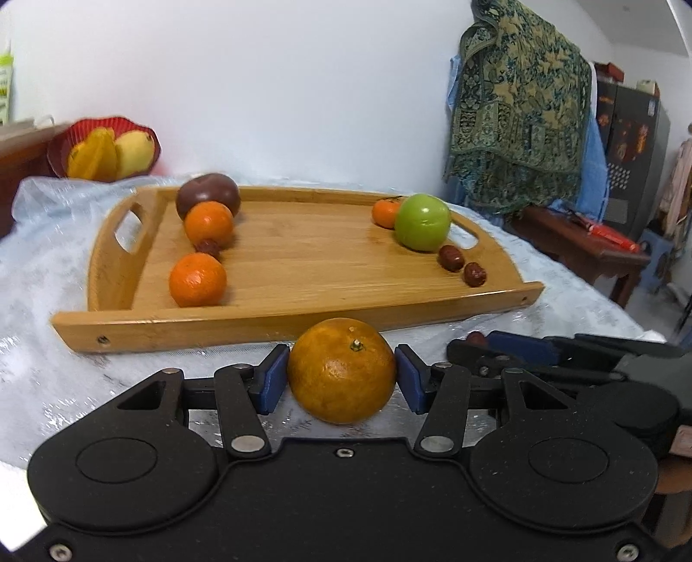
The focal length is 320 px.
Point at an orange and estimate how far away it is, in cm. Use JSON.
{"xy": [342, 375], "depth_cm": 12.3}
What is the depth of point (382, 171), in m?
0.801
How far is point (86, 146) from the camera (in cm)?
33.5
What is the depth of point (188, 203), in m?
0.269
